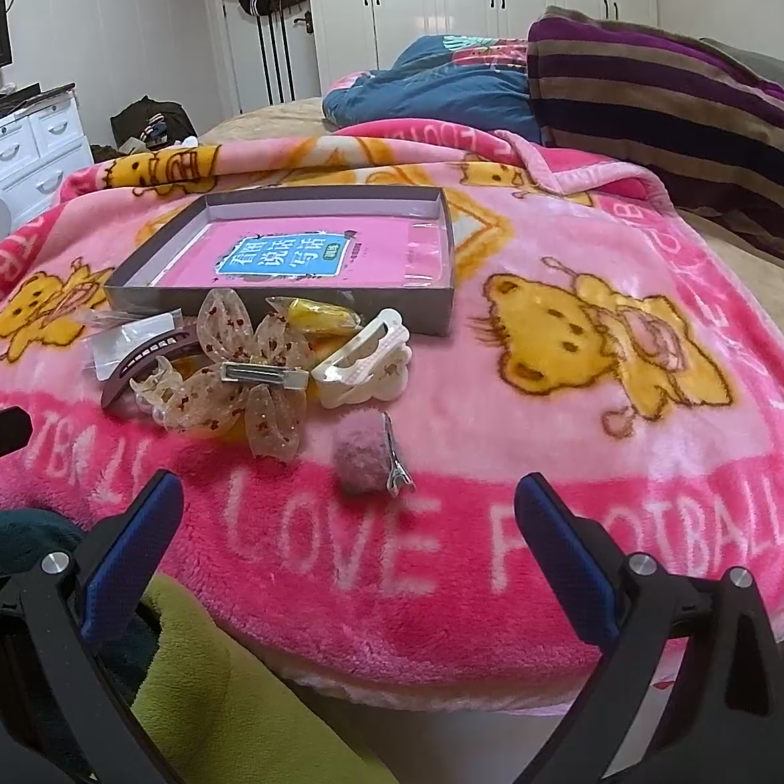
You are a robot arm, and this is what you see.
Question: Which one is closer to the lens, the shallow grey box or the pink pompom clip @ (360, 457), in this image? Tell me briefly.
Answer: The pink pompom clip is the nearer one.

Question: Which one is closer to the lens, the speckled bow clip @ (244, 377) or the maroon oval clip @ (130, 370), in this image? Tell me briefly.
Answer: The speckled bow clip is the nearer one.

Question: Which one is closer to the lens, the blue quilt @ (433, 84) or the yellow packet, in this image? Tell me briefly.
Answer: The yellow packet is the nearer one.

Question: Is the breadth of the pink pompom clip @ (360, 457) smaller than 0.8 in? Answer yes or no.
Answer: no

